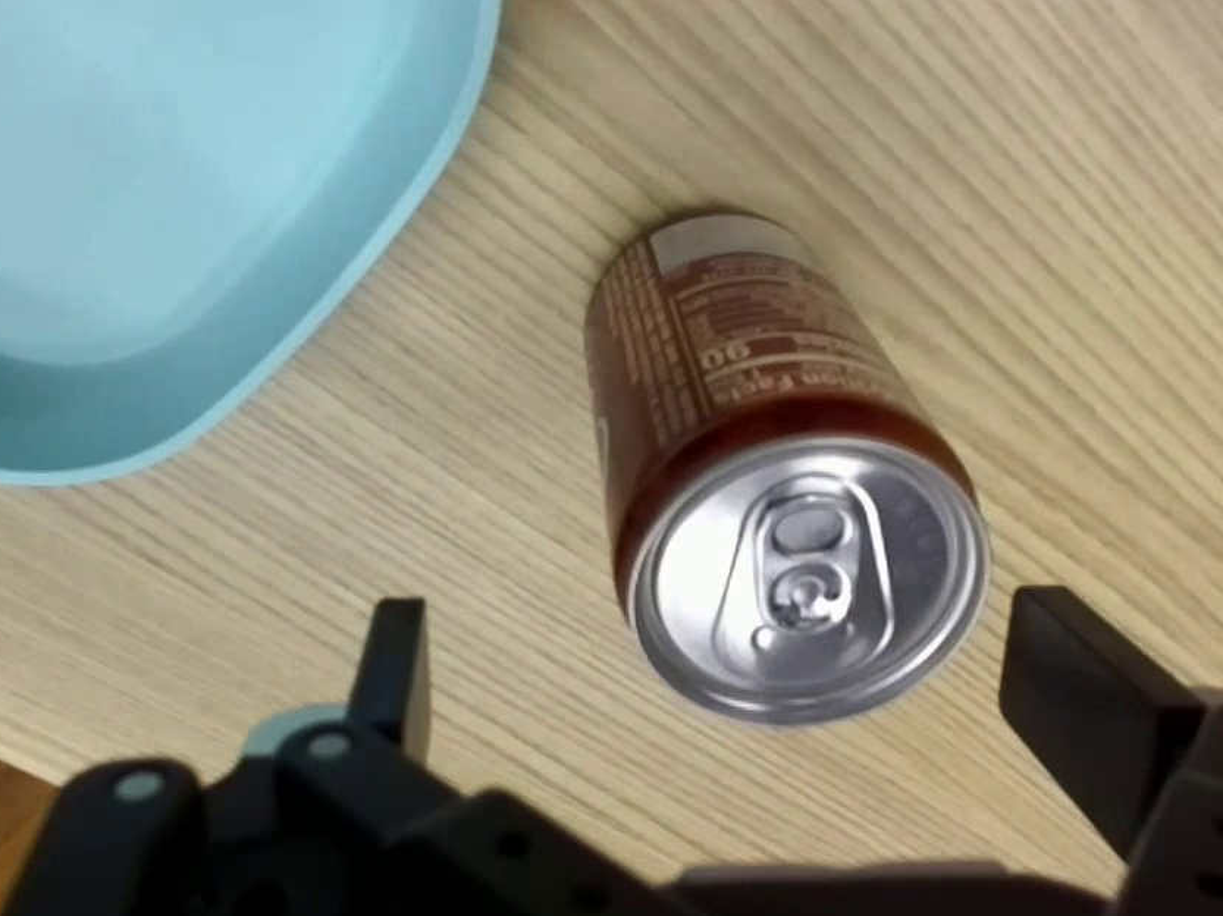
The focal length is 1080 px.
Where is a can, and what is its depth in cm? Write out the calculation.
Location: (790, 493)
Edge pixels: (614, 576), (897, 376)
Size in the image = √((897 − 614)² + (576 − 376)²) = 347 px
Real size ≈ 5.3 cm
Depth = focal length × real size / size in the image = 1080 × 5.3 / 347 = 16.5 cm
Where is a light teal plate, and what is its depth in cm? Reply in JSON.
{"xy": [0, 215], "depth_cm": 22.8}
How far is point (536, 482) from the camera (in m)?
0.265
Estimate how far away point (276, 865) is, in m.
0.115
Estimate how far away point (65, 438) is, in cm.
23.5
